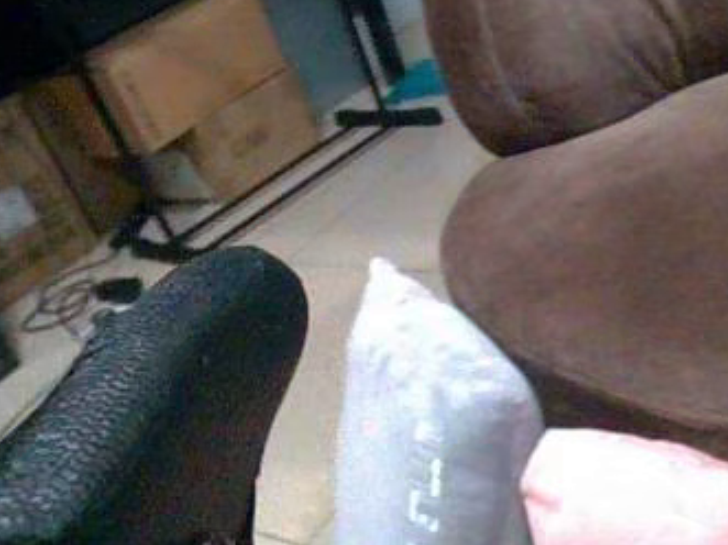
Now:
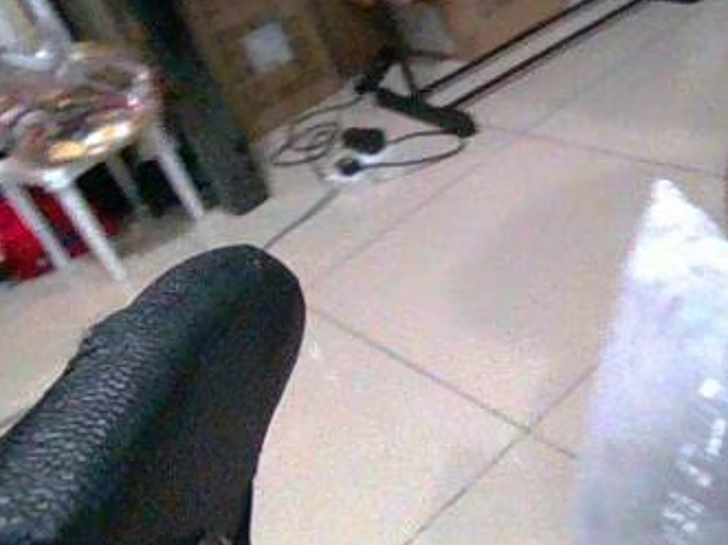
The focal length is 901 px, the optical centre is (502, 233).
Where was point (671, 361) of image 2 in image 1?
[388, 417]
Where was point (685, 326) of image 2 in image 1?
[394, 380]
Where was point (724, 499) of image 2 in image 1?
[455, 540]
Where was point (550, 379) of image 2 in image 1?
[323, 491]
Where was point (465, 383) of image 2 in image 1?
hidden
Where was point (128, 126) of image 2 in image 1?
out of view
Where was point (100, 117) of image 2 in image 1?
out of view
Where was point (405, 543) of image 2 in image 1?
out of view
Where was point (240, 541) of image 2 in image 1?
on the gripper
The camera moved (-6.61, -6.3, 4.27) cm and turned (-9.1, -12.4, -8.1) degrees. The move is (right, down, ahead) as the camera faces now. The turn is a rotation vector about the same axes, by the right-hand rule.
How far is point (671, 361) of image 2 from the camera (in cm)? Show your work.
Same point in image 1: (388, 417)
Lens distortion: small
Without the rotation = (388, 417) rotated by (9.1, 12.4, 8.1) degrees = (570, 267)
Disparity in x = 570 - 671 = -101 px
Pixels from centre = 570 - 502 = 68 px
Depth = (focal length × move right - pixels from centre × move ahead) / disparity = (901 × (-6.61) - 68 × 4.27) / (-101) = (-5955.61 - 290.36) / (-101) = -6245.97 / (-101) = 61.8 cm
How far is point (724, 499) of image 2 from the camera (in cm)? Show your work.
Same point in image 1: (455, 540)
Lens distortion: small
Without the rotation = (455, 540) rotated by (9.1, 12.4, 8.1) degrees = (617, 393)
Disparity in x = 617 - 724 = -107 px
Pixels from centre = 617 - 502 = 115 px
Depth = (focal length × move right - pixels from centre × move ahead) / disparity = (901 × (-6.61) - 115 × 4.27) / (-107) = (-5955.61 - 491.05) / (-107) = -6446.66 / (-107) = 60.2 cm
